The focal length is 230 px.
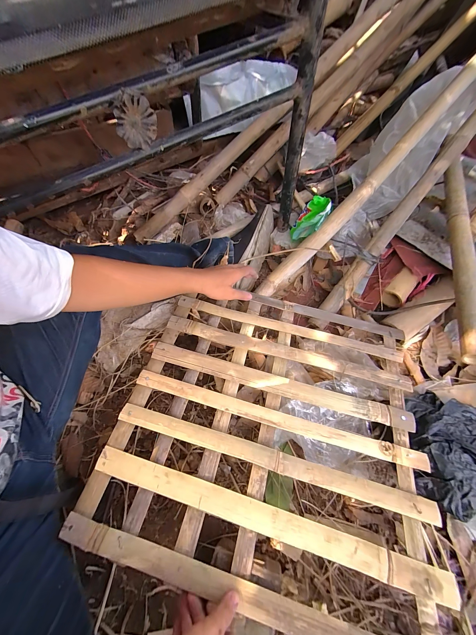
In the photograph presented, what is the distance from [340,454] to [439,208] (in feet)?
2.709

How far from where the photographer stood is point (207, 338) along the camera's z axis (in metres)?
0.508

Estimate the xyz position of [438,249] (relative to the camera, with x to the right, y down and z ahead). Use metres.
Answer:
(0.539, -0.183, 0.627)

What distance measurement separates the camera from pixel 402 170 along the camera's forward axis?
73.9cm

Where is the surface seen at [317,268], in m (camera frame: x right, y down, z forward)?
(0.253, -0.154, 0.740)

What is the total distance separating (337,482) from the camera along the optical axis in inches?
14.42

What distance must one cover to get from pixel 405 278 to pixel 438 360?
0.224 meters

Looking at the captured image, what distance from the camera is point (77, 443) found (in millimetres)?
473

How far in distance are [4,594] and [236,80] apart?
136.5 centimetres

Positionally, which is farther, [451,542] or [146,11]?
[451,542]

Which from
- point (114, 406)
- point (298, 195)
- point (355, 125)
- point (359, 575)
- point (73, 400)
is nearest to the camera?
point (359, 575)

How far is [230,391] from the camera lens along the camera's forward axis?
452 millimetres

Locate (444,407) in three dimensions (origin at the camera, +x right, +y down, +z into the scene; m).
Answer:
(0.412, 0.180, 0.467)

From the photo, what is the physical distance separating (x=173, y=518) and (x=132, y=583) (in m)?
0.091

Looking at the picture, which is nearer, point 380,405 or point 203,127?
point 203,127

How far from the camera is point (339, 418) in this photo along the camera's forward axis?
0.458 metres

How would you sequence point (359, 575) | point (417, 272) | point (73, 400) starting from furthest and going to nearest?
point (417, 272) → point (73, 400) → point (359, 575)

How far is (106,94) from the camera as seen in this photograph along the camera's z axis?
11.40 inches

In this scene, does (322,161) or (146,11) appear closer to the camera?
(146,11)

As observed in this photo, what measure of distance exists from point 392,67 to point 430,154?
1.531 metres

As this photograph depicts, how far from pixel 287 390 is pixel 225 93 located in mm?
1111

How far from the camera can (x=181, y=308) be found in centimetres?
56.3

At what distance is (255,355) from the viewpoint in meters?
0.527
